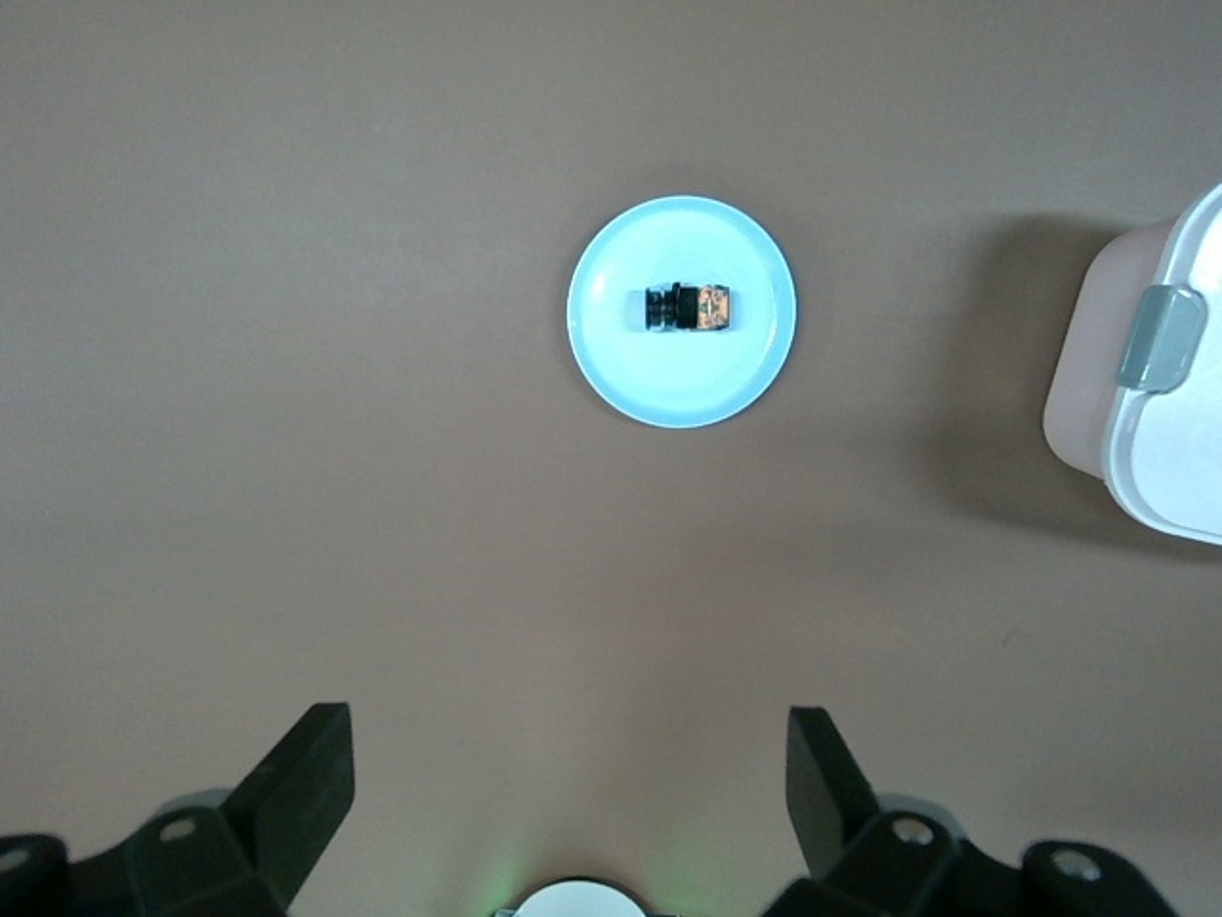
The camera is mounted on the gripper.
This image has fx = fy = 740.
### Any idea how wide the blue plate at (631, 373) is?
approximately 187 millimeters

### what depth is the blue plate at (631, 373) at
approximately 625 millimeters

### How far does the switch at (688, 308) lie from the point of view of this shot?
approximately 592 millimeters

